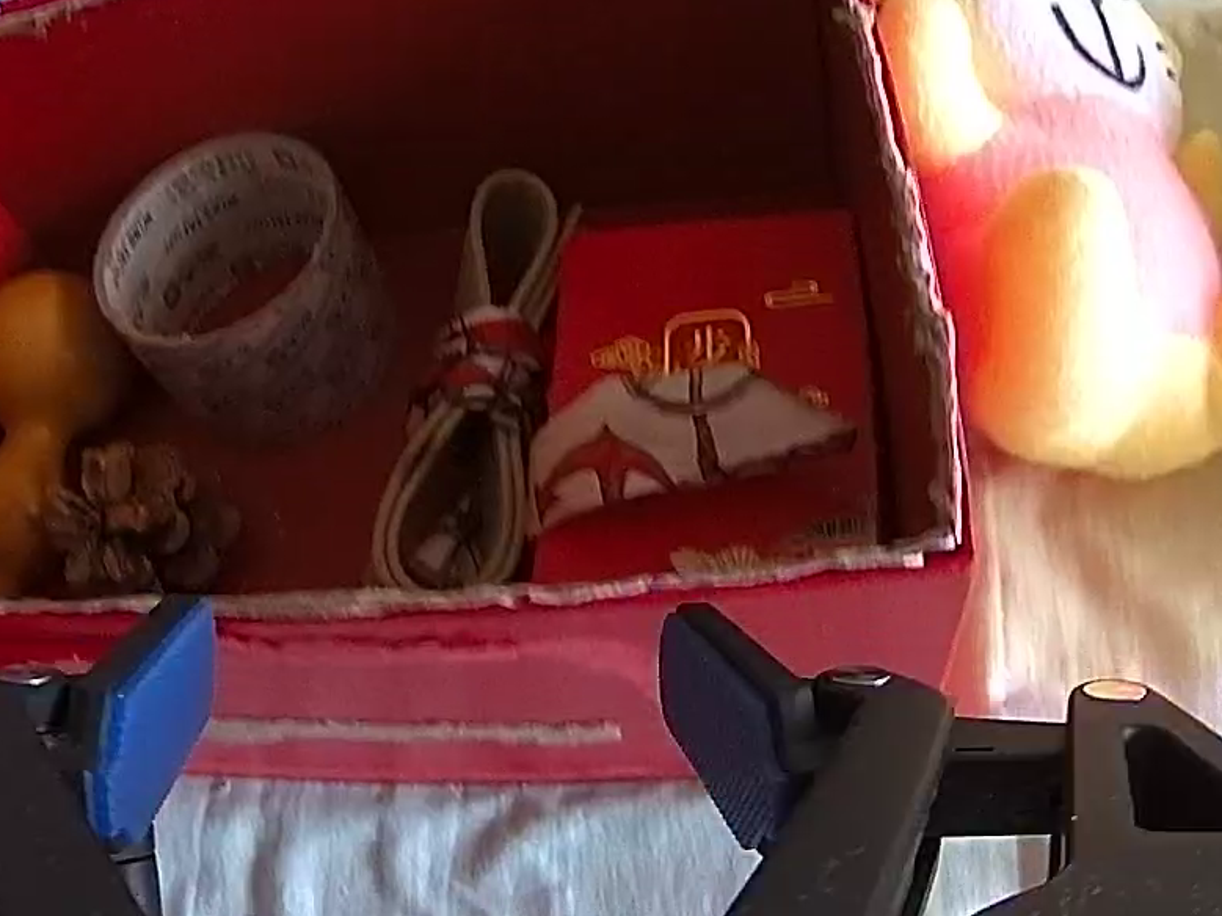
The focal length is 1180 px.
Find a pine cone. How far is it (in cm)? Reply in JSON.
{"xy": [134, 516], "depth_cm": 30.6}
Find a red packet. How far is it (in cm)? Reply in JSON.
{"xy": [706, 399], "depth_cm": 25.5}
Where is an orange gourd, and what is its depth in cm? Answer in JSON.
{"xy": [32, 399], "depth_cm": 34.8}
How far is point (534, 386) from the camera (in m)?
0.30
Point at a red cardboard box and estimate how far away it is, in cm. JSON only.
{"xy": [377, 697], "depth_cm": 21.4}
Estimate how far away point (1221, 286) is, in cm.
24.5
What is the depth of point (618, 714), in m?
0.22
